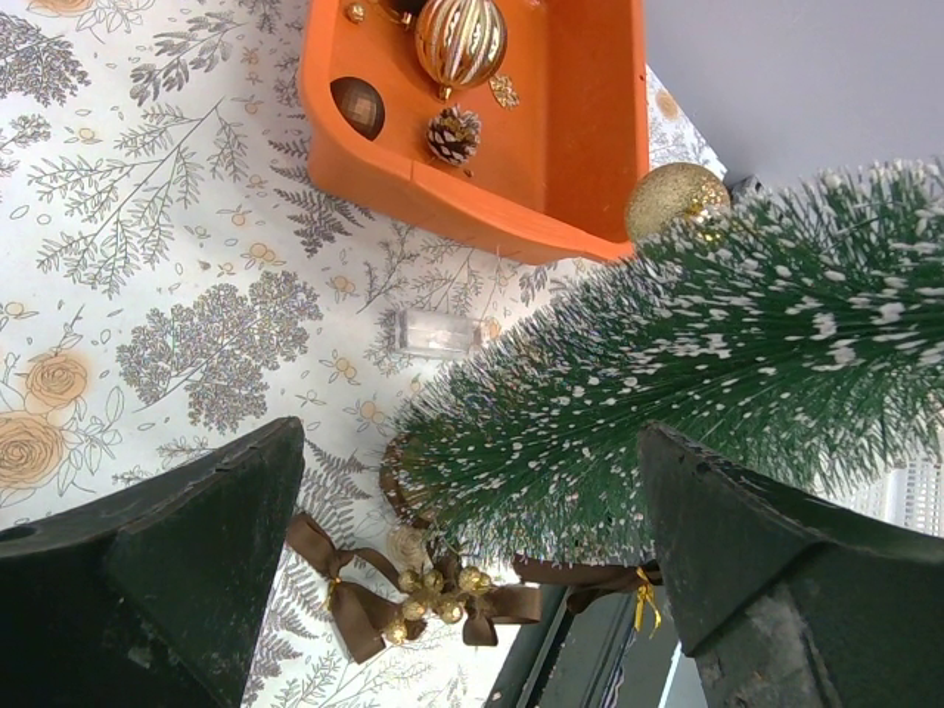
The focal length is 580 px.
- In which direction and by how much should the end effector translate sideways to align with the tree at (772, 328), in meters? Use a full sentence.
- For the fingers to line up with the tree at (772, 328), the hand should shift 0.07 meters right.
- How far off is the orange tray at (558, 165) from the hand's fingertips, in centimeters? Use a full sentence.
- Measured at the fingertips, my distance to the orange tray at (558, 165) is 45 centimeters.
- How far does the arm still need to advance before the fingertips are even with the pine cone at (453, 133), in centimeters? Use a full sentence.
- Only counting the approach direction, the pine cone at (453, 133) is forward of the fingertip plane by 34 centimeters.
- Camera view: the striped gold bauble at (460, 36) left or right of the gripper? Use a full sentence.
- For alignment with the striped gold bauble at (460, 36), the direction of travel is left.
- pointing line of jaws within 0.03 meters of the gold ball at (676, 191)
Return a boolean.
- False
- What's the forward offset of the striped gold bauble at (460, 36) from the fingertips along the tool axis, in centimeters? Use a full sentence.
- Only counting the approach direction, the striped gold bauble at (460, 36) is forward of the fingertip plane by 40 centimeters.
